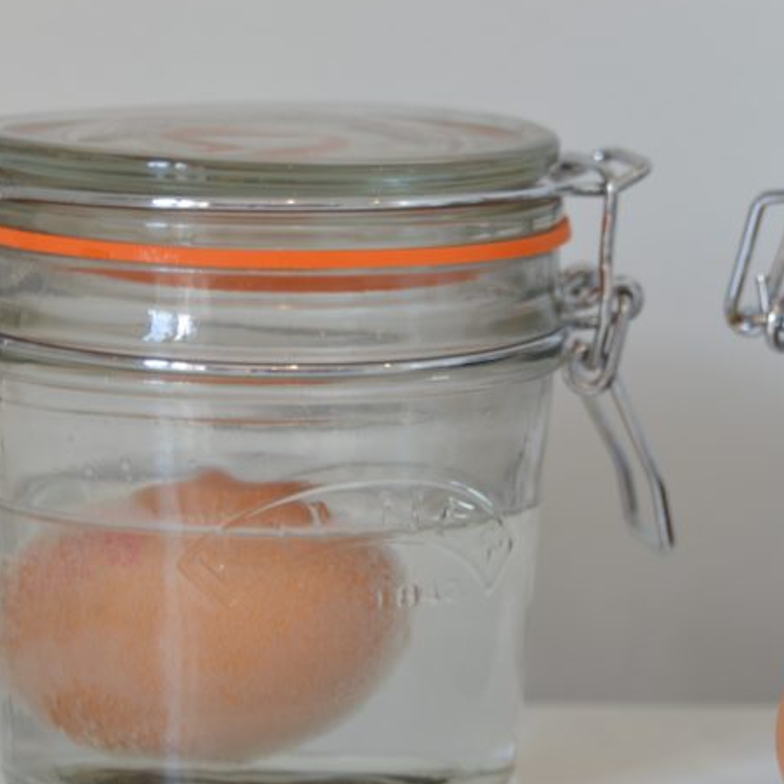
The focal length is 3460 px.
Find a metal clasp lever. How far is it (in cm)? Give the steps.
Pixel: (605, 338)
Endpoints: (588, 155), (638, 536)
Apparent size = sqrt((638 - 588)**2 + (536 - 155)**2) = 384 px
Real size ~ 6.3 cm
Depth = focal length * real size / apparent size = 3460 * 6.3 / 384 = 56.8 cm
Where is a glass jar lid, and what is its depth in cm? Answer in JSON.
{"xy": [268, 152], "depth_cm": 53.1}
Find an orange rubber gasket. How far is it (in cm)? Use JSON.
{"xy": [254, 258], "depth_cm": 52.1}
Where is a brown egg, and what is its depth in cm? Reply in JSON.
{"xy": [197, 623], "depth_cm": 53.1}
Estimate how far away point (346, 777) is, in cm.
54.8
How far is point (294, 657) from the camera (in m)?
0.532
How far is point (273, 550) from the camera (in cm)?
53.0
